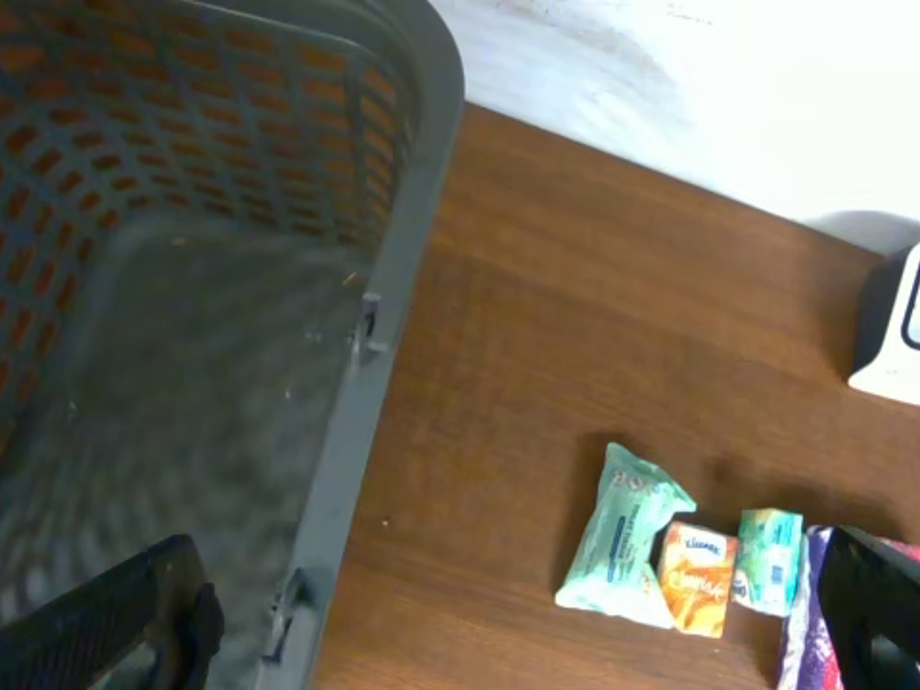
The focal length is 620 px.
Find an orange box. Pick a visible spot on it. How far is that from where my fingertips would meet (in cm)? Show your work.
Where the fingertips would meet: at (511, 566), depth: about 9.5 cm
Orange box: at (696, 552), depth: about 47.7 cm
Ahead = object depth - fingertip depth = 47.7 - 9.5 = 38.2 cm
Right of the fingertips: about 13.8 cm
Down from the fingertips: about 12.5 cm
Straight-line distance = sqrt(ahead^2 + right^2 + down^2) = sqrt(38.2^2 + 13.8^2 + 12.5^2) = 42.5 cm
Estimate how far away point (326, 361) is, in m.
0.48
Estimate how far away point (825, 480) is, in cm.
53.0
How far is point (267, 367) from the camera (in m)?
0.47
